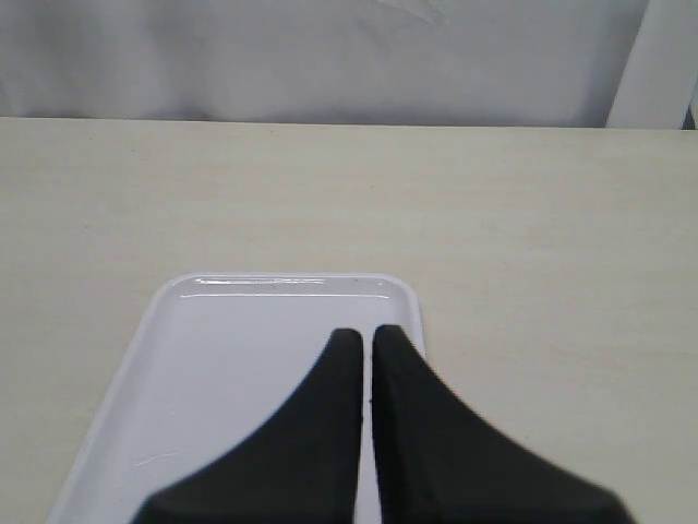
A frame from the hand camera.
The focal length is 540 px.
**Let me check the distance from point (690, 139) to point (41, 48).
A) 156 centimeters B) 41 centimeters C) 80 centimeters**
C

**Find the distance between point (539, 166) and point (498, 330).
A) 28 centimeters B) 40 centimeters**
A

**What distance separates point (41, 48) from the camera?
A) 66 centimeters B) 141 centimeters C) 97 centimeters**
A

**What's the z-distance of point (539, 166) from the camera?
A) 113 centimeters B) 61 centimeters**
B

**Distance, point (40, 481) to point (144, 435)?
A) 3 centimeters B) 6 centimeters C) 1 centimeter D) 2 centimeters**
B

**How far back from the lens is point (106, 460)?
A) 10 centimeters B) 31 centimeters C) 18 centimeters D) 54 centimeters**
B

**Which is more close to camera, point (690, 139) or point (498, 330)?
A) point (498, 330) B) point (690, 139)**
A

**What's the depth to point (40, 481)?
A) 30 centimeters B) 48 centimeters**
A

